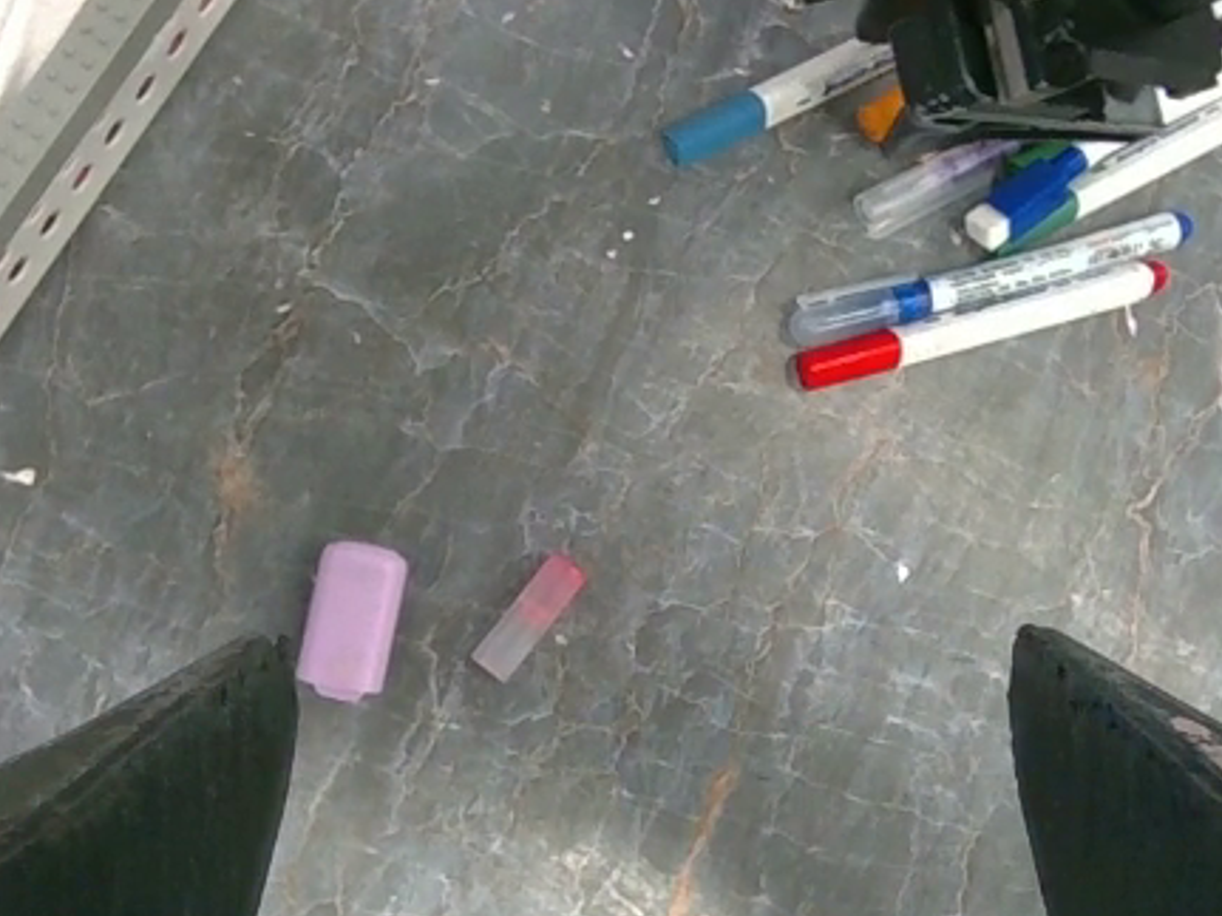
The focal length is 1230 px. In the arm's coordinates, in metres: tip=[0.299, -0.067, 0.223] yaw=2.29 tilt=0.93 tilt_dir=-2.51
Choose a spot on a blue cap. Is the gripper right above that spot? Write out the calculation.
Blue cap: at (730, 117)
Spot straight below the gripper: (568, 598)
Error right in the picture ≈ 0.049 m
Error up in the picture ≈ 0.144 m
Picture right, in the arm's axes = (cos(yaw), sin(yaw)) = (cos(2.29), sin(2.29)) = (-0.659, 0.752)
Picture up, in the arm's axes = (-sin(yaw), cos(yaw)) = (-0.752, -0.659)
Move = error right × picture right + error up × picture up = 0.049 × (-0.659, 0.752) + 0.144 × (-0.752, -0.659) = (-0.141, -0.058) m
Goal = tip + move = (0.299, -0.067) + (-0.141, -0.058) = (0.158, -0.125) m
Distance to move = √((-0.141)² + (-0.058)²) = 0.152 m
Lined up (within 0.02 m)? 0.152 ≥ 0.02, so no
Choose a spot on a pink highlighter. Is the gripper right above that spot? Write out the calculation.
Pink highlighter: at (364, 571)
Spot straight below the gripper: (568, 598)
Error right in the picture ≈ -0.057 m
Error up in the picture ≈ 0.009 m
Picture right, in the arm's axes = (cos(yaw), sin(yaw)) = (cos(2.29), sin(2.29)) = (-0.659, 0.752)
Picture up, in the arm's axes = (-sin(yaw), cos(yaw)) = (-0.752, -0.659)
Move = error right × picture right + error up × picture up = -0.057 × (-0.659, 0.752) + 0.009 × (-0.752, -0.659) = (0.031, -0.049) m
Goal = tip + move = (0.299, -0.067) + (0.031, -0.049) = (0.330, -0.116) m
Distance to move = √(0.031² + (-0.049)²) = 0.058 m
Lined up (within 0.02 m)? 0.058 ≥ 0.02, so no
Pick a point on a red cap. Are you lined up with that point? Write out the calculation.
Red cap: at (857, 358)
Spot straight below the gripper: (568, 598)
Error right in the picture ≈ 0.086 m
Error up in the picture ≈ 0.071 m
Picture right, in the arm's axes = (cos(yaw), sin(yaw)) = (cos(2.29), sin(2.29)) = (-0.659, 0.752)
Picture up, in the arm's axes = (-sin(yaw), cos(yaw)) = (-0.752, -0.659)
Move = error right × picture right + error up × picture up = 0.086 × (-0.659, 0.752) + 0.071 × (-0.752, -0.659) = (-0.110, 0.018) m
Goal = tip + move = (0.299, -0.067) + (-0.110, 0.018) = (0.189, -0.049) m
Distance to move = √((-0.110)² + 0.018²) = 0.111 m
Lined up (within 0.02 m)? 0.111 ≥ 0.02, so no
